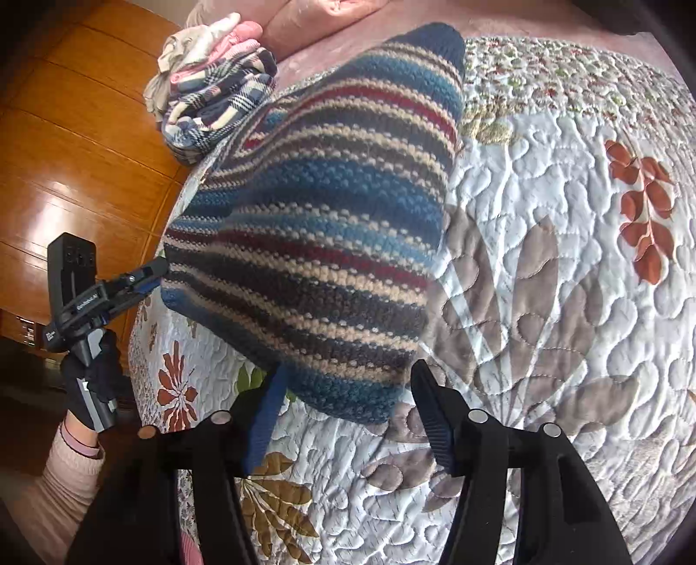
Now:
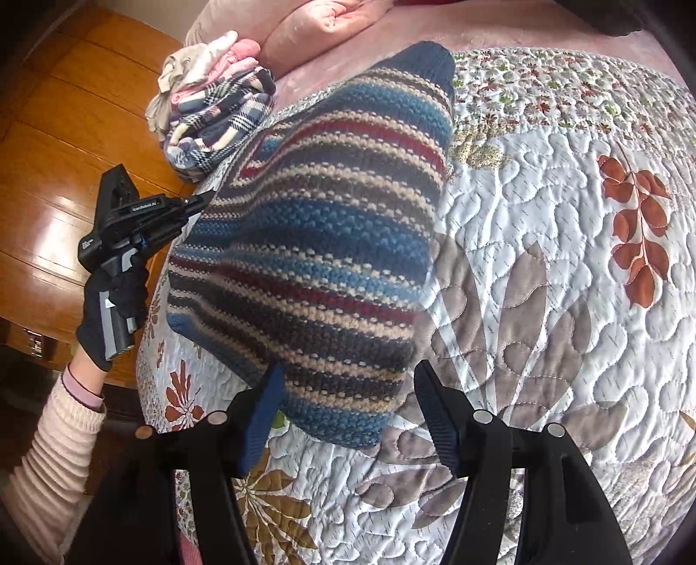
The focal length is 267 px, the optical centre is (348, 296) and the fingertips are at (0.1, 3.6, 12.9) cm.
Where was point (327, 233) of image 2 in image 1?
[343, 190]
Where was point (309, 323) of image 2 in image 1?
[320, 284]
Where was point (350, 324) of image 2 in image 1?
[365, 286]
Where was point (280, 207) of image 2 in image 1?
[290, 167]
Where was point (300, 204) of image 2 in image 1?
[313, 163]
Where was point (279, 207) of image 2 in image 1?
[289, 167]
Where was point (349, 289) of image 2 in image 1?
[365, 247]
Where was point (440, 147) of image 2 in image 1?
[452, 119]
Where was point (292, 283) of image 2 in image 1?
[303, 242]
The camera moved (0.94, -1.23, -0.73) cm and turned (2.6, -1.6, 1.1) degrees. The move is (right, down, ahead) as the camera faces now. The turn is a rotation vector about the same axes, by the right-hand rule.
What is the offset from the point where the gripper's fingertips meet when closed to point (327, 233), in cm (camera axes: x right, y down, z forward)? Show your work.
In image 1: (343, 190)
Lens distortion: too large to triangulate
Estimated depth ≈ 12.7 cm
Right of the camera = (x - centre x) · depth / focal length = (327 - 348) · 12.7 / 267 = -1.0 cm
Down from the camera = (y - centre y) · depth / focal length = (233 - 296) · 12.7 / 267 = -3.0 cm
Offset = (right, down, depth) - fingertips = (-1.0, -3.0, 12.7) - (0.1, 3.6, 12.9) = (-1.1, -6.6, -0.2) cm
Would closing now pinch that exact spot? no
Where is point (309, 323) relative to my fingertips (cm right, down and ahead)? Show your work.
In image 1: (320, 284)
Lens distortion: small
Corrected for the turn = (320, 284) rotated by (-2.6, 1.6, -1.1) degrees = (327, 297)
Parallax in y = 297 - 323 = -26 px
Pixels from centre = 297 - 296 = 1 px
Depth = (focal length · move down - pixels from centre · move ahead) / parallax = (267 · (-1.23) - 1 · (-0.73)) / (-26) = (-328.41 - (-0.73)) / (-26) = -327.68 / (-26) = 12.6 cm
Right of the camera = (x - centre x) · depth / focal length = (309 - 348) · 12.6 / 267 = -1.8 cm
Down from the camera = (y - centre y) · depth / focal length = (323 - 296) · 12.6 / 267 = 1.3 cm
Offset = (right, down, depth) - fingertips = (-1.8, 1.3, 12.6) - (0.1, 3.6, 12.9) = (-1.9, -2.3, -0.3) cm
Would closing now pinch that exact spot? no
